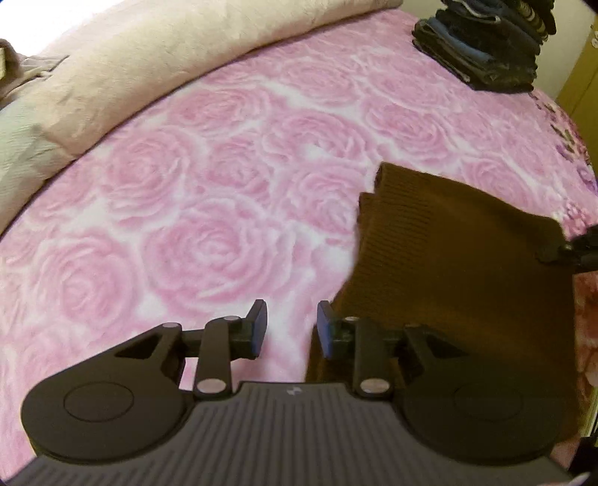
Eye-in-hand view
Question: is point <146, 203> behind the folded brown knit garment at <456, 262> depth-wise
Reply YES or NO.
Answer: YES

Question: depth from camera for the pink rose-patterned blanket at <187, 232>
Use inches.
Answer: 9.7

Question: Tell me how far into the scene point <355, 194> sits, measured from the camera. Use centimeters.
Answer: 27.9

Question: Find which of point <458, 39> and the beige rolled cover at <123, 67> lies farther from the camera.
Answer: point <458, 39>

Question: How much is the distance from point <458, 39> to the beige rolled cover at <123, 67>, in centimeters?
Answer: 66.6

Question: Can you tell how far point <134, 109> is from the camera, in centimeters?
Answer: 31.8

